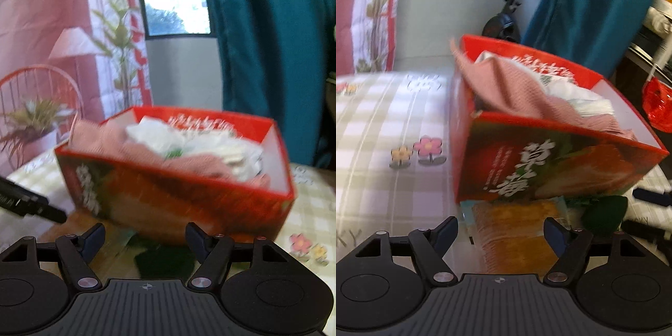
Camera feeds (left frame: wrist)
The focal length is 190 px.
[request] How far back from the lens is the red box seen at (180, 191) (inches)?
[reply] about 7.3 in
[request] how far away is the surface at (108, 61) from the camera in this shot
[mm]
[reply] about 744 mm
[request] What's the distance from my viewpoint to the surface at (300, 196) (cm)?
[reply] about 32.4 cm
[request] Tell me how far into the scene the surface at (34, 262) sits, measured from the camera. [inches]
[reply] about 2.1 in
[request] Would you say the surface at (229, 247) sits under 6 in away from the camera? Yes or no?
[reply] yes
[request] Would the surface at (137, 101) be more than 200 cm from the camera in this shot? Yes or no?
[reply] no
